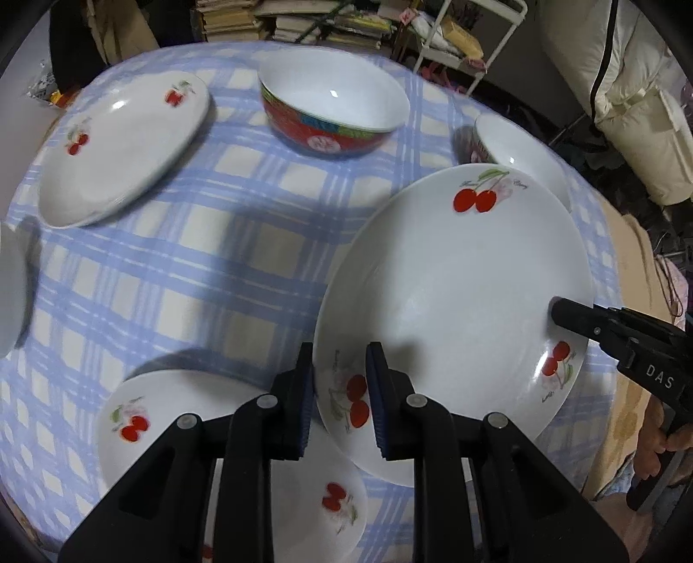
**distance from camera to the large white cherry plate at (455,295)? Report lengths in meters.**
0.14 meters.

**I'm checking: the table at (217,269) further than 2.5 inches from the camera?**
Yes.

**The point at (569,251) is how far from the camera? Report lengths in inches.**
5 inches.

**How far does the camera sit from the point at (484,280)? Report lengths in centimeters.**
14 centimeters.

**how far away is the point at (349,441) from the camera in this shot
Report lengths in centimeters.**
11 centimeters.

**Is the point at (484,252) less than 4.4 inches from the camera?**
No.

